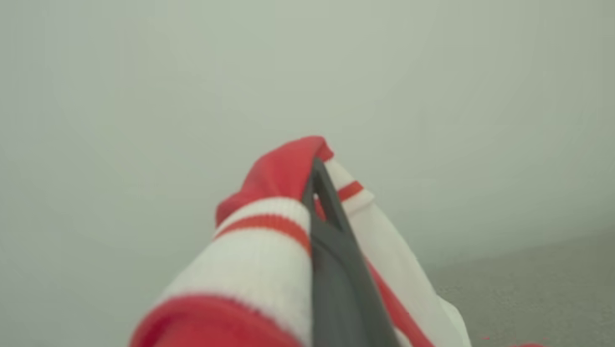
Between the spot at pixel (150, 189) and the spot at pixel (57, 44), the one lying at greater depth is the spot at pixel (150, 189).
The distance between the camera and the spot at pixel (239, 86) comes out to 66.7 cm.
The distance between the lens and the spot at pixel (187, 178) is 70.4 cm.
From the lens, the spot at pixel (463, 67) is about 69.9 cm away.
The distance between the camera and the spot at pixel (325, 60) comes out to 66.8 cm.
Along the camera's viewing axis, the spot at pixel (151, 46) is 62.9 cm out.
